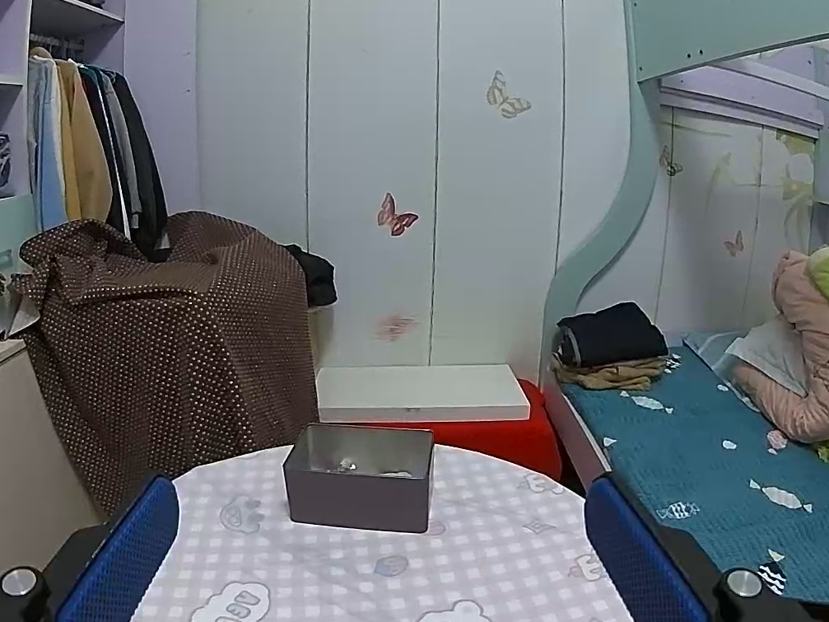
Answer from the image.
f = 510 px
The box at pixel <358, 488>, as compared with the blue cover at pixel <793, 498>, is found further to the left in the image.
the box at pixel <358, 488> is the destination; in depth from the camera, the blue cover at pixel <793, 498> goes closer
